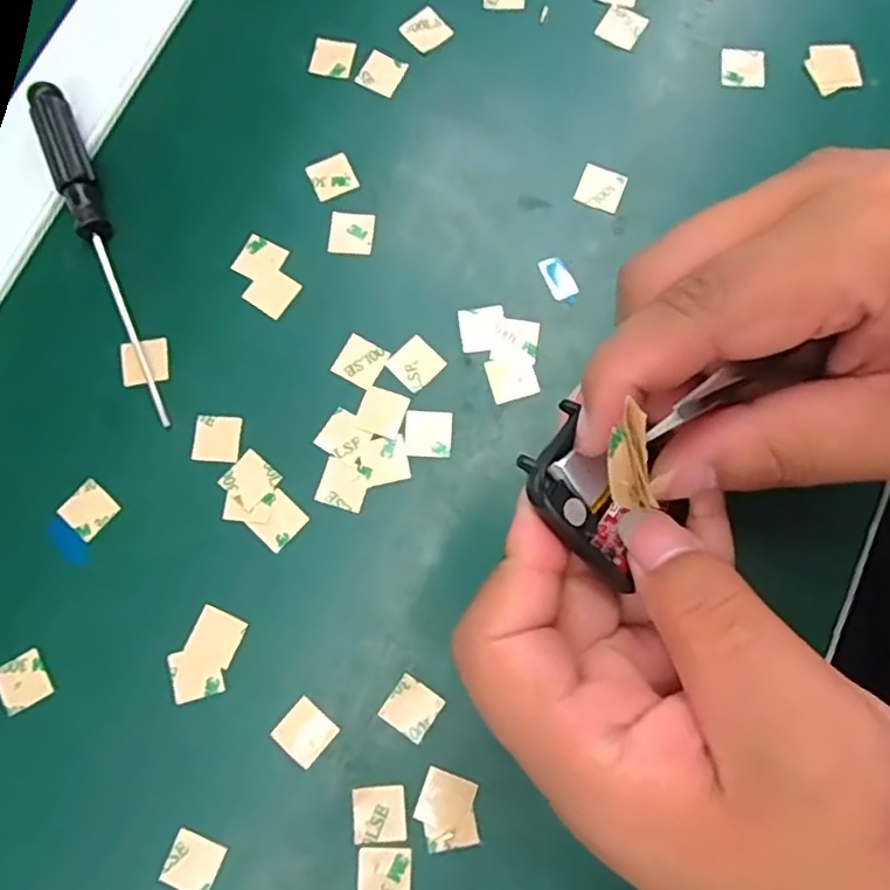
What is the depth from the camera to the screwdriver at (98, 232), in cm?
24.2
